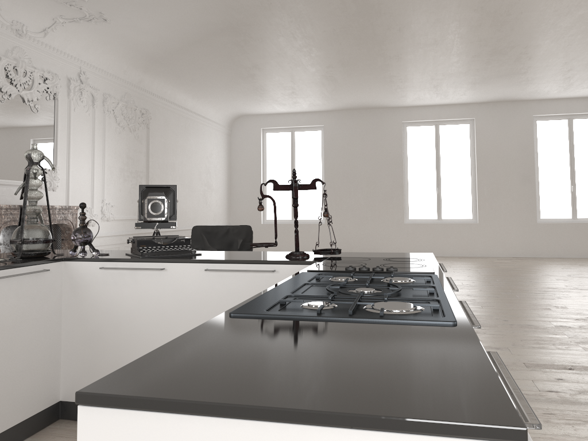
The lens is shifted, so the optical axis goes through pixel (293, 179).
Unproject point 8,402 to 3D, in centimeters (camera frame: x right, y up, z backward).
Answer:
(-138, -107, -244)

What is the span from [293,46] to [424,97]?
16.1ft

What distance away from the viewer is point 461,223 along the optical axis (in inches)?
498

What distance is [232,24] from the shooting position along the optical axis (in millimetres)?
7254

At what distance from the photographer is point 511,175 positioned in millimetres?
12441

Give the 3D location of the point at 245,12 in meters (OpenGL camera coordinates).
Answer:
(-0.65, 2.25, -6.82)

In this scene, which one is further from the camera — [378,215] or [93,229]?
[378,215]

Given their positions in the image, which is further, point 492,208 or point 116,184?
point 492,208

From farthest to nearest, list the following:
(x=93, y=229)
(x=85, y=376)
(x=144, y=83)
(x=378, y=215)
(x=378, y=215) > (x=144, y=83) > (x=93, y=229) > (x=85, y=376)

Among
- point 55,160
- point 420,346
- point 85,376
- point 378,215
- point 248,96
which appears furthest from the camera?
point 378,215

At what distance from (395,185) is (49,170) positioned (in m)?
8.52

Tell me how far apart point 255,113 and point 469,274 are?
23.9ft

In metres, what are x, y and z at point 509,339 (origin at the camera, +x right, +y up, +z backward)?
(1.90, -1.40, -4.47)

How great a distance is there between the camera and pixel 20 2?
6.26 m

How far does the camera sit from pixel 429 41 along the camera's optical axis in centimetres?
803

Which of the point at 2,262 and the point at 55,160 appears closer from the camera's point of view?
the point at 2,262

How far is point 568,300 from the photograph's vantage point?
638 cm

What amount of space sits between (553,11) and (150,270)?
6.57m

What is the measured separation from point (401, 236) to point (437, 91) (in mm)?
3777

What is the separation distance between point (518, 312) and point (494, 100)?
7982mm

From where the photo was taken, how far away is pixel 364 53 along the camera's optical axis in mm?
8616

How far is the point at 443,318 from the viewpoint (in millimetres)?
1116

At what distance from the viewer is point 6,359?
7.99 ft
